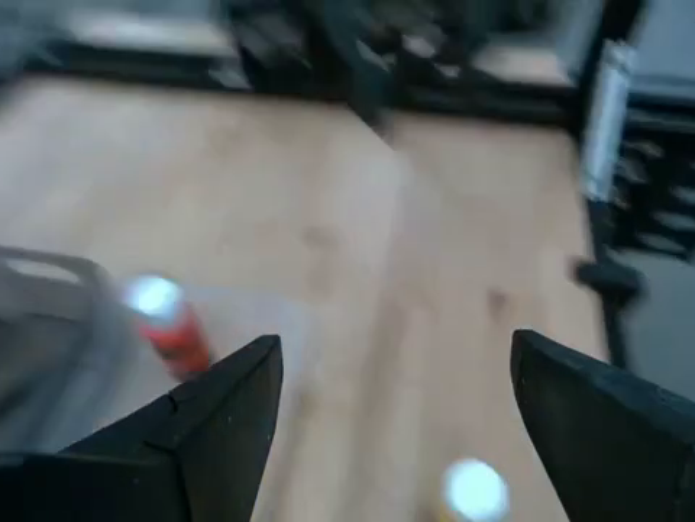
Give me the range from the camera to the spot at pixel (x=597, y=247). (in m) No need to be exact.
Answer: ~0.43m
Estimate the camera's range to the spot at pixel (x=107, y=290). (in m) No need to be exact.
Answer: ~0.41m
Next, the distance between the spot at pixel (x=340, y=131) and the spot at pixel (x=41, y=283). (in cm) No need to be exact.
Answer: ~34cm
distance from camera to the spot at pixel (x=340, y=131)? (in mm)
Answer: ~552mm
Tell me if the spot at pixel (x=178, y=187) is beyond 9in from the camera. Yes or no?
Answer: yes
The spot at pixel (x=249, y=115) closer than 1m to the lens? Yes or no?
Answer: yes
